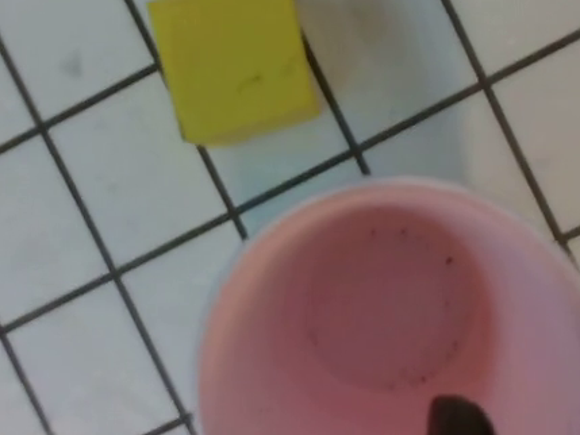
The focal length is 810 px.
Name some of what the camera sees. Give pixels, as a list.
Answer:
- yellow cube (235, 56)
- cup (368, 315)

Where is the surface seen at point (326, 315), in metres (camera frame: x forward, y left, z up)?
(0.309, -0.014, -0.037)

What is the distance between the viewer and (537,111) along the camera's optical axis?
295 millimetres

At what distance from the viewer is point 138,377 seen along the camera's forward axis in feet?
1.062

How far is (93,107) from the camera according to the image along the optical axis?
0.314 m

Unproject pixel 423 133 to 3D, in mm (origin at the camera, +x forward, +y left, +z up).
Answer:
(301, -49, 31)

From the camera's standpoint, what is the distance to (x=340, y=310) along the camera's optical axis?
30.8 centimetres

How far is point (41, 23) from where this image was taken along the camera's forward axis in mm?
313

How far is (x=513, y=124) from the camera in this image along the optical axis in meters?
0.296

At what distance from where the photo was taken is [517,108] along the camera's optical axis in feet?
0.971

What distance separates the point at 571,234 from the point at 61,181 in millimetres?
193

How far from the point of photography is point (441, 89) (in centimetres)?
29.8

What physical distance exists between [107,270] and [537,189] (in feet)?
0.544

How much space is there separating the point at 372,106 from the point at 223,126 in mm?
71

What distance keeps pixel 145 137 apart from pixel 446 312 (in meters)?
0.132
